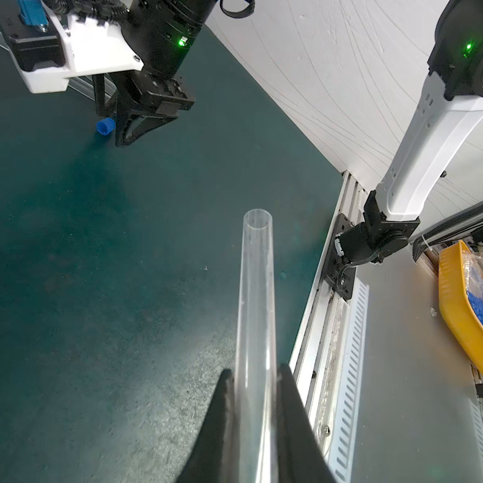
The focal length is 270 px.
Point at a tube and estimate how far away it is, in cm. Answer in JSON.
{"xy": [255, 349], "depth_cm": 9.3}
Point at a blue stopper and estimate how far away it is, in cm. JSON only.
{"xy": [105, 126], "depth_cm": 33.6}
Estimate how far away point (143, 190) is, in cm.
34.2
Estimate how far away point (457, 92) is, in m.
0.280
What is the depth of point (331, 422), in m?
0.349
